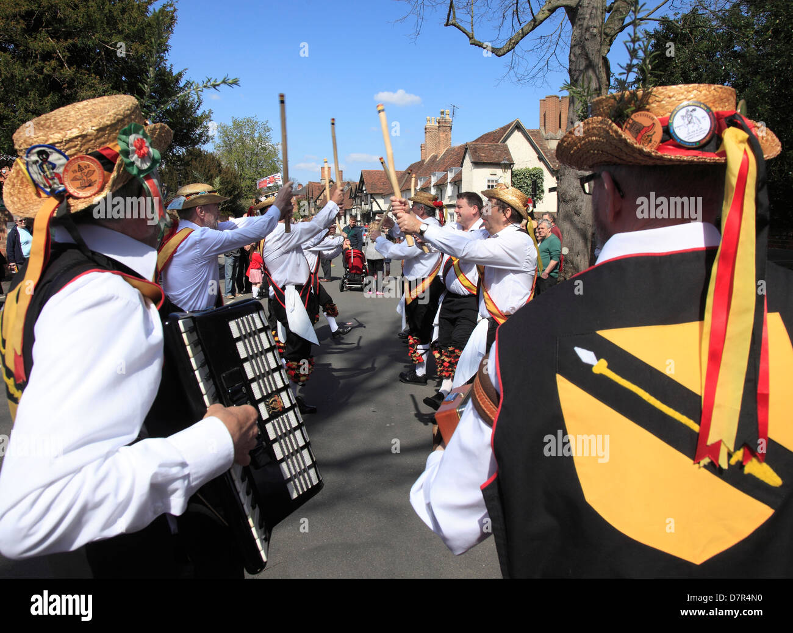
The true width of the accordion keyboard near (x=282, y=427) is one hundred sixty-six millimetres.
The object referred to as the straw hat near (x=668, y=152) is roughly three hundred nine millimetres long.
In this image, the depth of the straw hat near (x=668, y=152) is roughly nine hundred fifteen millimetres.
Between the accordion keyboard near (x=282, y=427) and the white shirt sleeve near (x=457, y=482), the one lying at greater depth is the accordion keyboard.
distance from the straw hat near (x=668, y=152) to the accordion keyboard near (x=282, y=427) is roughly eight hundred twenty-seven millimetres
